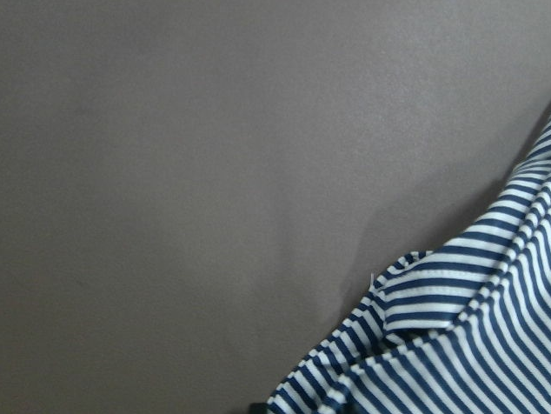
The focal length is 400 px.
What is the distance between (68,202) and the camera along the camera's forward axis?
17.1cm

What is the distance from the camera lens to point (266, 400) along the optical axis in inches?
6.67

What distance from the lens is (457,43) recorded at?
0.722ft

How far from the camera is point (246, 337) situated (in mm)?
175

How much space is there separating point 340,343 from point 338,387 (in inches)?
0.81

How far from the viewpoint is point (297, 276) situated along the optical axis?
183mm

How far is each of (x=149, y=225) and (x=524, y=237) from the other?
0.159 meters

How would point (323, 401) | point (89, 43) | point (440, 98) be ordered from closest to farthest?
1. point (323, 401)
2. point (89, 43)
3. point (440, 98)

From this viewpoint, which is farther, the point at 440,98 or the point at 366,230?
the point at 440,98

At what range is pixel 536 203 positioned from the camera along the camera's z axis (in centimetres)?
17.6

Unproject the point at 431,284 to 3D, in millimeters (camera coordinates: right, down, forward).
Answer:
(65, 32, 167)

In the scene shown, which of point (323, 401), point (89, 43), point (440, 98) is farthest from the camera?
point (440, 98)

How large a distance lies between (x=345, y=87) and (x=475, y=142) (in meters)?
0.076

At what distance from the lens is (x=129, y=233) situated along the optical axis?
0.173m

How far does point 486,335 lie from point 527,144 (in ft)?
0.384

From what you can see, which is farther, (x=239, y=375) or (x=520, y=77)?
(x=520, y=77)

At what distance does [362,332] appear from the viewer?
0.173m

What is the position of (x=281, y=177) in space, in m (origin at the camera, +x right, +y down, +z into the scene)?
(0.003, -0.014, 0.189)

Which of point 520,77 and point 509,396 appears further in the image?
point 520,77

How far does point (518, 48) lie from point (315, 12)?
11.9 centimetres

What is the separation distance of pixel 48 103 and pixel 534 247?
0.215 metres

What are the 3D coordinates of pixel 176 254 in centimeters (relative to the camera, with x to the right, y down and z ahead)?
(-4.3, 2.1, 17.6)

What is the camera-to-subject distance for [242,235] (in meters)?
0.182
